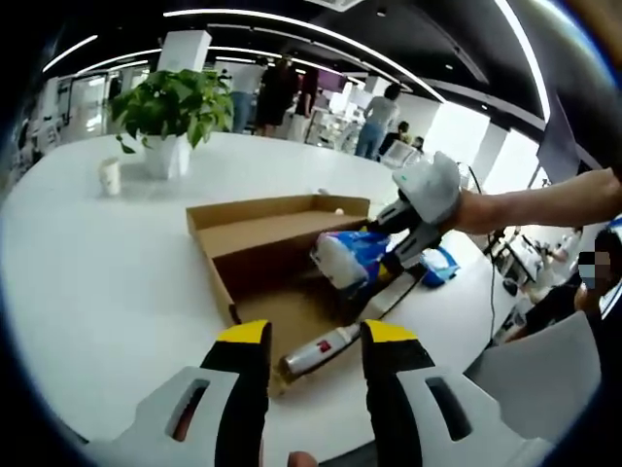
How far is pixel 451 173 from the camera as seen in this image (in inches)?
7.19

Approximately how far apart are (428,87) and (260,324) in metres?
6.249

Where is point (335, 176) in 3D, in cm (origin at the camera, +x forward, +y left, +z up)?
(78.7, -7.0, 21.9)

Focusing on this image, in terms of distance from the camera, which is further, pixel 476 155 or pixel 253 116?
pixel 476 155

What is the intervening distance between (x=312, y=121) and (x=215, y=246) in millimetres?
3123

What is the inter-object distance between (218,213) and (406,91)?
7.241 metres

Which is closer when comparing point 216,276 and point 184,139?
point 216,276

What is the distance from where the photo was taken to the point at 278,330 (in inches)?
9.69

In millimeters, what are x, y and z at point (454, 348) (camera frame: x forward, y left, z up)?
(285, -263, -224)

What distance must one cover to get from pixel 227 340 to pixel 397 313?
1.068ft

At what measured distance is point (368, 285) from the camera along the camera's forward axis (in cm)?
25.9

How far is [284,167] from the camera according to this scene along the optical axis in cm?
70.1

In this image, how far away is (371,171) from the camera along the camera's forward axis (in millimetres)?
1046

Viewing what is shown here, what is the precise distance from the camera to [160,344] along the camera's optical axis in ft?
0.549

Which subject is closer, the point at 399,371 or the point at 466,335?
the point at 399,371

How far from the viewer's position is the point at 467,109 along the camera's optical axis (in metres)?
3.622

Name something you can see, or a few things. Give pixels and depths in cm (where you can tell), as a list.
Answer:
- pack (349, 258): 25.2 cm
- potted plant (167, 107): 29.5 cm
- white table (88, 263)

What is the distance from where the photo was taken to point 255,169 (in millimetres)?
625
